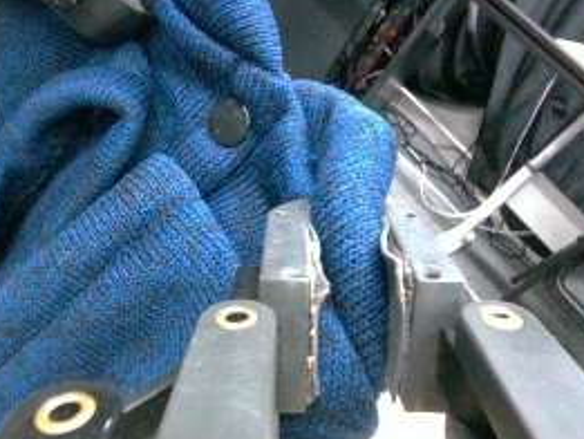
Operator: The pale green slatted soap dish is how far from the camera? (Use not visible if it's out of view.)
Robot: not visible
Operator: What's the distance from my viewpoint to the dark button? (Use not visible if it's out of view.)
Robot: 128 millimetres
